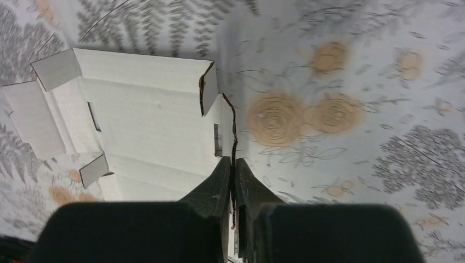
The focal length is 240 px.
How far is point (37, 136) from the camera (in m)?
0.210
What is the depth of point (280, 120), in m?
0.176
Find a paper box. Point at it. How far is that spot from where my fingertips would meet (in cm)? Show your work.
Where the fingertips would meet: at (233, 163), depth ≈ 14.9 cm
Paper box: at (134, 107), depth ≈ 19.7 cm
Forward = object depth − fingertip depth = 19.7 − 14.9 = 4.8 cm
Right of the fingertips ≈ -8.2 cm
Down from the fingertips ≈ -4.1 cm
Total distance = √(forward² + right² + down²) = √(4.8² + (-8.2)² + (-4.1)²) = 10.3 cm
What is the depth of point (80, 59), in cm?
19.0
